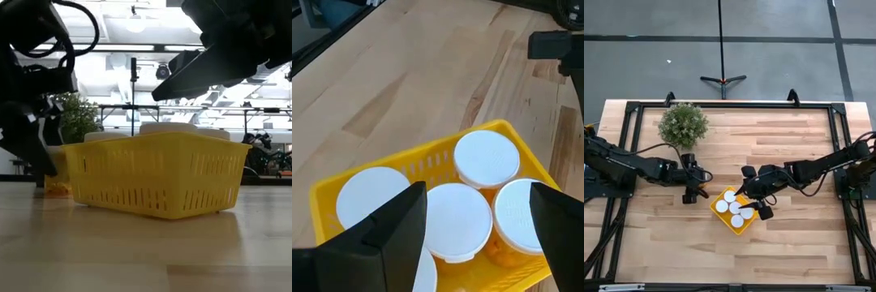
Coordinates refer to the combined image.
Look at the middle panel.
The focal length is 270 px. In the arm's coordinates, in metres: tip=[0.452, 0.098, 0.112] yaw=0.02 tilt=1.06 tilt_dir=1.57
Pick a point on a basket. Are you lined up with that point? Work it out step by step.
Basket: pixel (326, 194)
Going straight down, the gripper lands at: (474, 236)
Gap right in the picture ≈ -0.094 m
Gap up in the picture ≈ 0.029 m
Picture right, in the arm's axes = (cos(yaw), sin(yaw)) = (cos(0.02), sin(0.02)) = (1.000, 0.020)
Picture up, in the arm's axes = (-sin(yaw), cos(yaw)) = (-0.020, 1.000)
Move = gap right × picture right + gap up × picture up = -0.094 × (1.000, 0.020) + 0.029 × (-0.020, 1.000) = (-0.095, 0.027) m
New position = tip + move = (0.452, 0.098) + (-0.095, 0.027) = (0.357, 0.125) m
Length of the move = √((-0.095)² + 0.027²) = 0.099 m
Lined up (within 0.02 m)? 0.099 ≥ 0.02, so no
